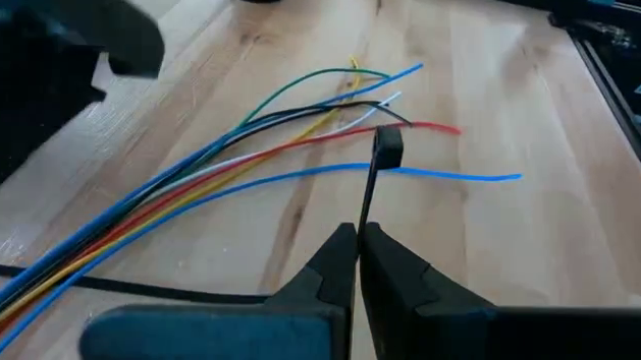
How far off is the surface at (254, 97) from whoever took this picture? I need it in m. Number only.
0.242
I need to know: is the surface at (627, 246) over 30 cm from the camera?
No
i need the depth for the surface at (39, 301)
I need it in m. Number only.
0.144
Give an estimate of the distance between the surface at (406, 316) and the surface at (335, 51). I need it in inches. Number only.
10.7
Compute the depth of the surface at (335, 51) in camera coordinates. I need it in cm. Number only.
29.4
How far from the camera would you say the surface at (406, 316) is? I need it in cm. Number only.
6.0
